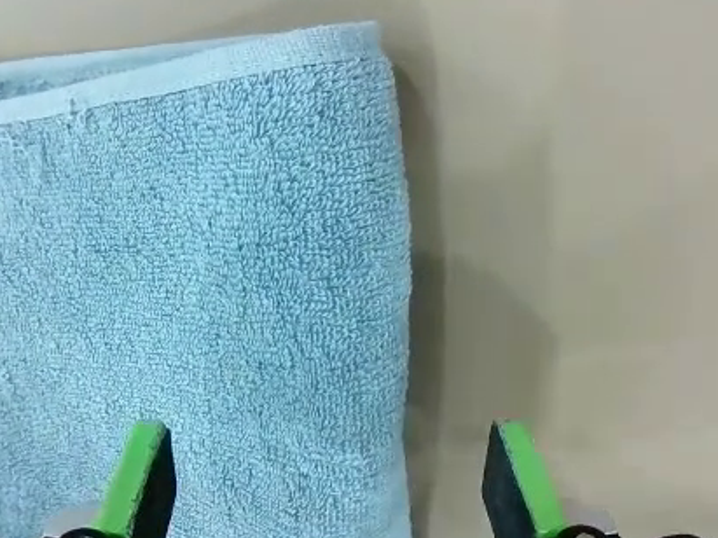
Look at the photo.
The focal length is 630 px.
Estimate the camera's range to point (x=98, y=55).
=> It's roughly 175 millimetres from the lens.
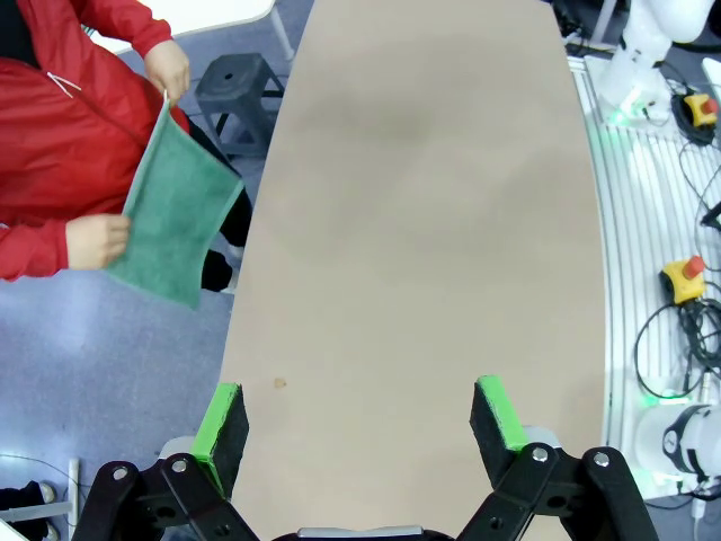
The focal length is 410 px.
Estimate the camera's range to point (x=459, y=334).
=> It's roughly 587 millimetres from the lens.
